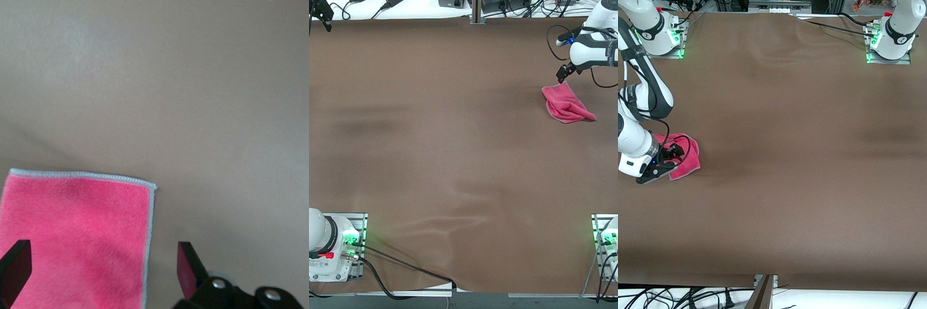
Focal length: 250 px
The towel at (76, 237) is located 7 centimeters from the end effector's fingertips.
